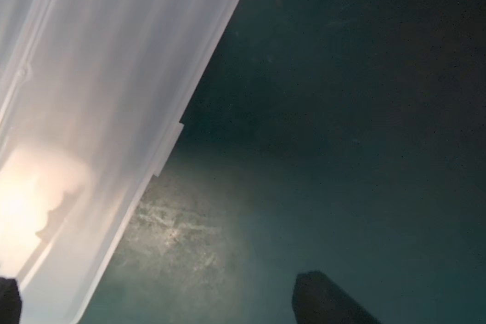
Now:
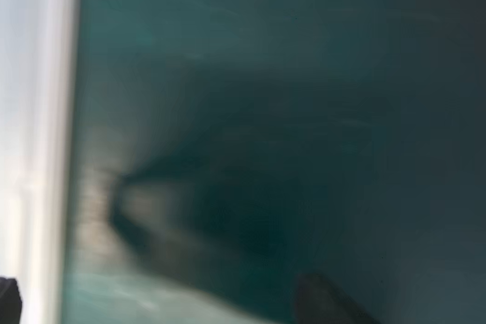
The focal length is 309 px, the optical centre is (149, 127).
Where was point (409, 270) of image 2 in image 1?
[345, 234]
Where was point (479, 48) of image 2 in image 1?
[427, 112]
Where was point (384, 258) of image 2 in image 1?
[334, 224]
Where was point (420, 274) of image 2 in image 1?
[350, 237]
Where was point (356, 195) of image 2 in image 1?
[332, 182]
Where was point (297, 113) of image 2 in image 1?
[314, 119]
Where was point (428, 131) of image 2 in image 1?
[384, 153]
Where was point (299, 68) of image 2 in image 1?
[325, 88]
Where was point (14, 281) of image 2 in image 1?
on the gripper
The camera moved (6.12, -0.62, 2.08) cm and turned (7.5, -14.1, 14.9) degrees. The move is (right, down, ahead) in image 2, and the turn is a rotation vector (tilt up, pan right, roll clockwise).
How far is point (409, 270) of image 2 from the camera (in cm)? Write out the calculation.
Match in image 1: (345, 234)
Lens distortion: small, but non-square pixels can throw off triangulation
Depth ≈ 9.9 cm
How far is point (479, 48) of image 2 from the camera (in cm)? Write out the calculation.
Match in image 1: (427, 112)
Lens distortion: small, but non-square pixels can throw off triangulation
Depth ≈ 9.1 cm
